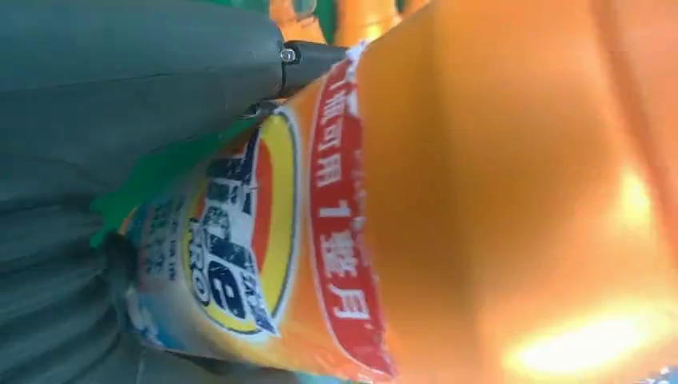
How far is the spot at pixel (303, 25) from where the picture was taken? Answer in m. Roughly is fine. Tell me briefly.
Answer:
Estimated at 0.26 metres.
